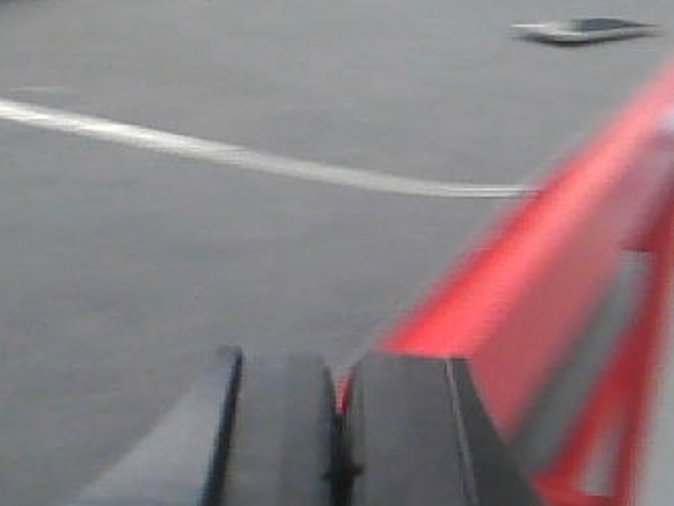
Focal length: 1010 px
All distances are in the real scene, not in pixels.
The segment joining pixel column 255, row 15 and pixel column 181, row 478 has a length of 101.4 centimetres.
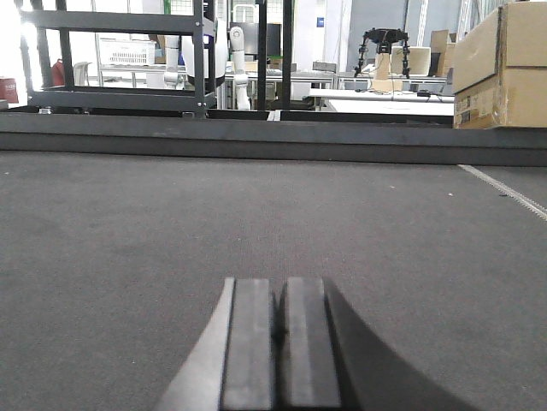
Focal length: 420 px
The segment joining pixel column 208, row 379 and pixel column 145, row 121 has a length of 90.3 centimetres.
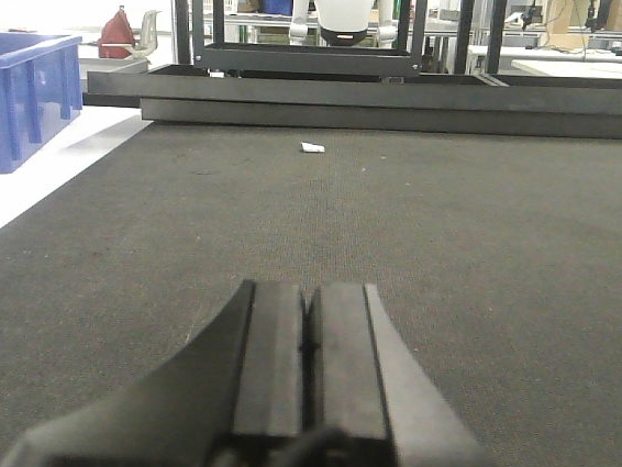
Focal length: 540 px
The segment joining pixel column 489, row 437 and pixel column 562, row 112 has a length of 76.5 centimetres.
